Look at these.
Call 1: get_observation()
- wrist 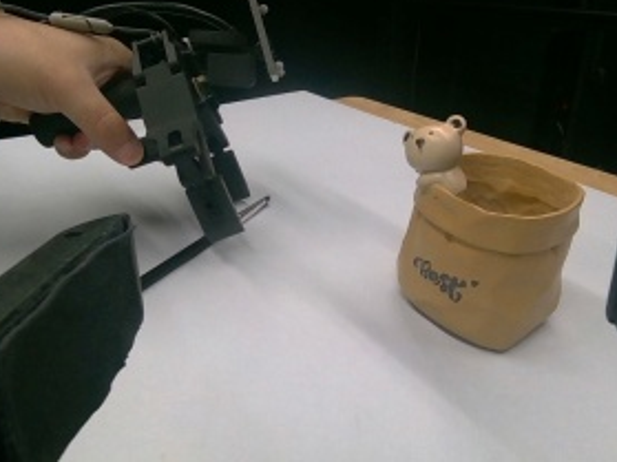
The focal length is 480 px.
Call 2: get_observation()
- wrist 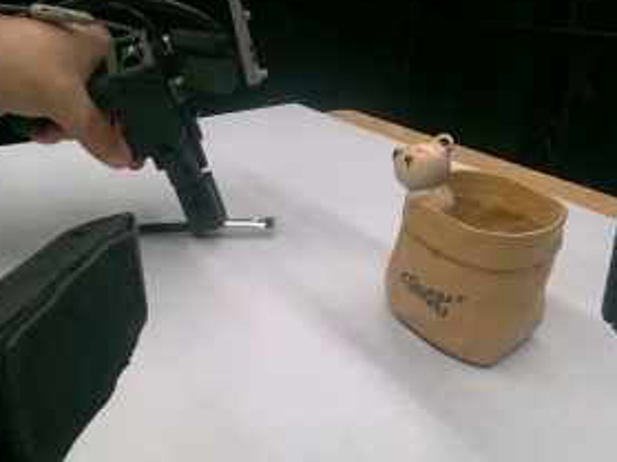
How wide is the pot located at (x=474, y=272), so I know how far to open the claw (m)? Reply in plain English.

Measured across, the pot located at (x=474, y=272) comes to 0.076 m.

